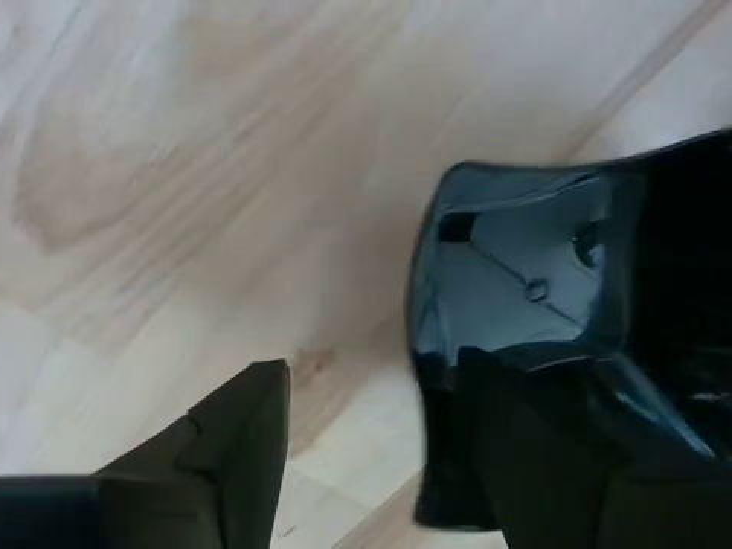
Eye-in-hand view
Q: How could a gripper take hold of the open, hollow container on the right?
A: Pinch one wall at the rim.
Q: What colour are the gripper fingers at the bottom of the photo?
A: Black
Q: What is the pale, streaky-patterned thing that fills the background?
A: It is a flat wooden surface with visible grain.
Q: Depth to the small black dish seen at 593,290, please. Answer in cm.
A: 11.8
